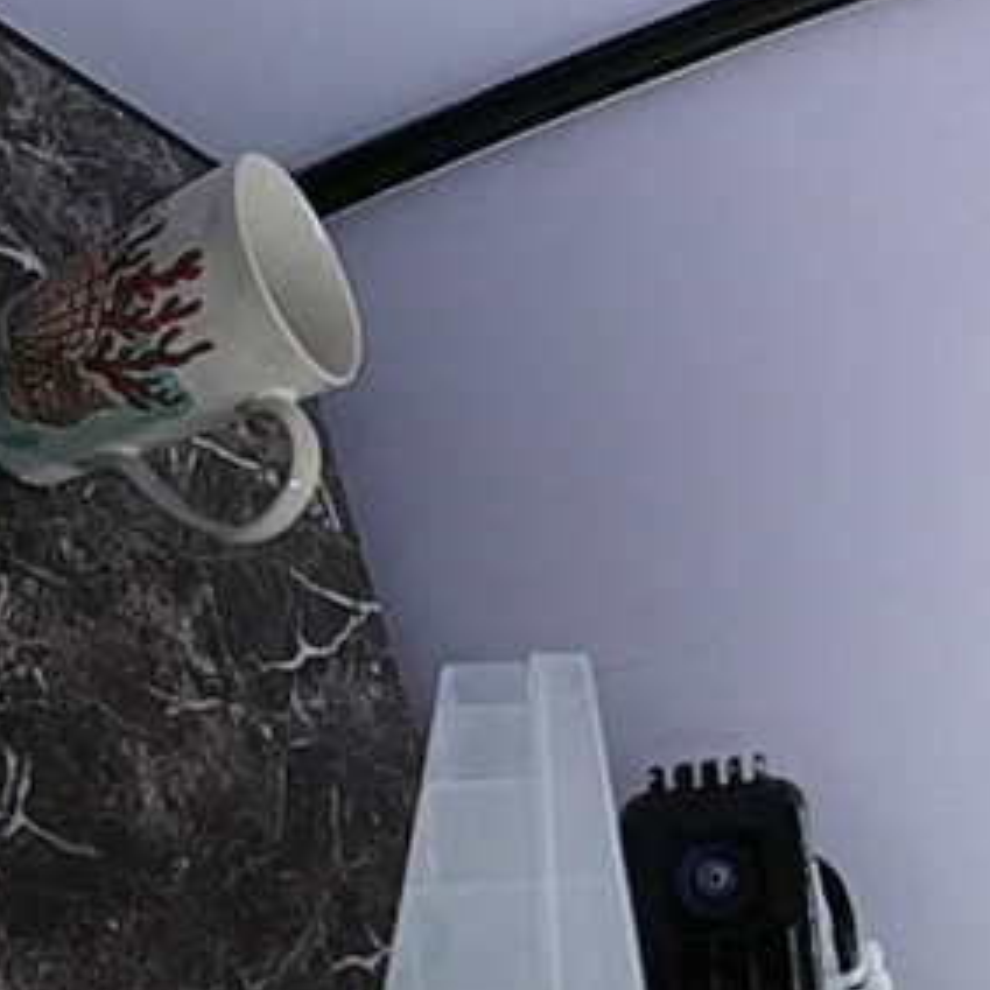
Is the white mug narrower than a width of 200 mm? yes
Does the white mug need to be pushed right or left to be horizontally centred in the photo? right
